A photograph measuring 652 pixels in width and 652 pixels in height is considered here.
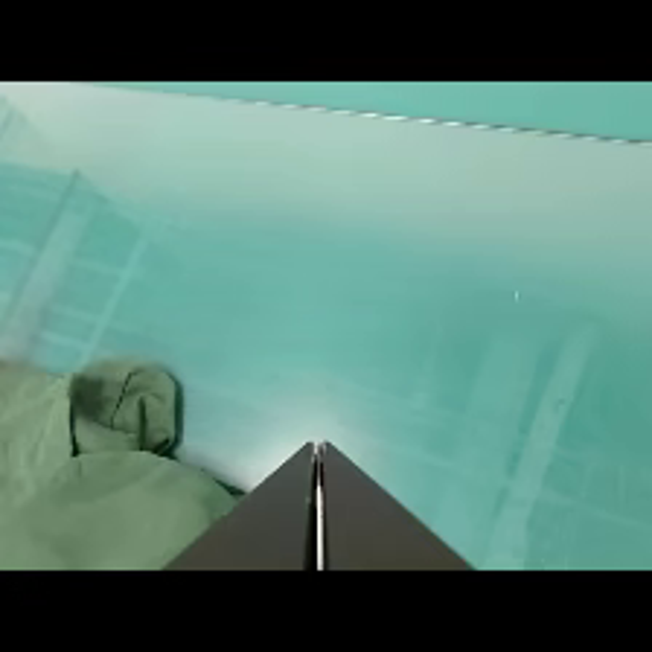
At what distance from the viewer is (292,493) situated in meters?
0.134

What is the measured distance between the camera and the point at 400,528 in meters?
0.120

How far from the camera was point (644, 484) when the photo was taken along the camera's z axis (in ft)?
1.562

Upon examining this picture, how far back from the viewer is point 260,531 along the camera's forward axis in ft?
0.382

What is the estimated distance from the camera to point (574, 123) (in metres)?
0.576

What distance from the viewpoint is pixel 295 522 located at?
12.1cm

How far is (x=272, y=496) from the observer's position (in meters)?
0.132

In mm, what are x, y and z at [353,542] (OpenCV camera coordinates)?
(13, 33, 122)

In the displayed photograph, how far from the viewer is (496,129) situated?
60.1 cm

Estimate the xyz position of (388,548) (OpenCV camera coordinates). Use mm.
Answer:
(18, 31, 112)

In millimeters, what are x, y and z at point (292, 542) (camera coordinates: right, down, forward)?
(2, 31, 113)

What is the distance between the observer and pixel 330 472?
15.0 cm
